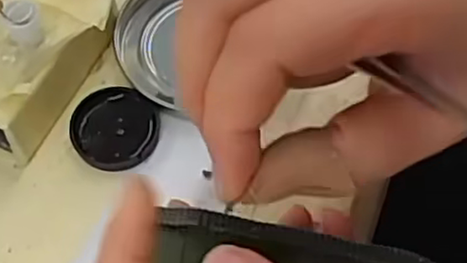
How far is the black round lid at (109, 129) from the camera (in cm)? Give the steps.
Edges: (68, 128), (160, 128)
True size ≈ 3.7 cm
Size in the image = 160 - 68 = 92 px
Focal length ≈ 680 px
Distance from the camera = focal length · true size / size in the image = 680 · 3.7 / 92 = 27.3 cm
